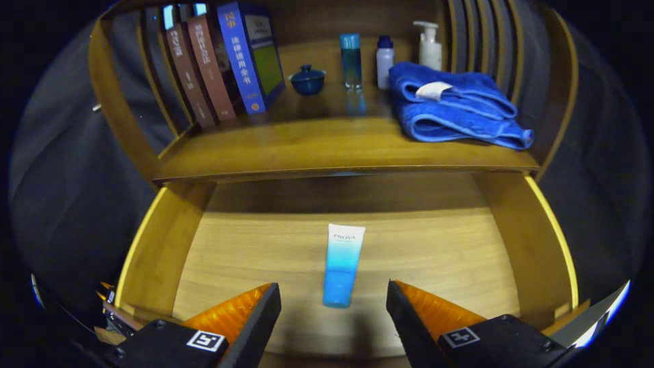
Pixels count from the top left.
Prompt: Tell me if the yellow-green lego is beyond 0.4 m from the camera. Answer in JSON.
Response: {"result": null}

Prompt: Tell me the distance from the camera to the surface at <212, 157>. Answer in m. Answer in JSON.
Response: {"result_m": 0.265}

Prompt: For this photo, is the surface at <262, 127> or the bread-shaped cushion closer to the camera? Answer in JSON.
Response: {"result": null}

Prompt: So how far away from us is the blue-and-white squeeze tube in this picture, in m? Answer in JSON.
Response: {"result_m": 0.245}

